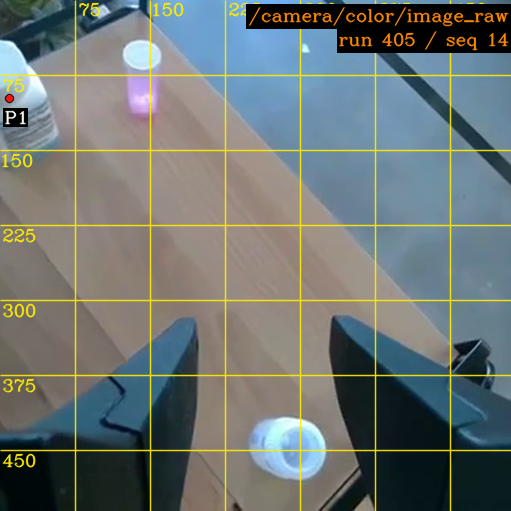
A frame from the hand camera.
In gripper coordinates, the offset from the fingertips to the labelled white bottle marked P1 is 14.7 cm to the left, 4.8 cm up and 20.8 cm forward.
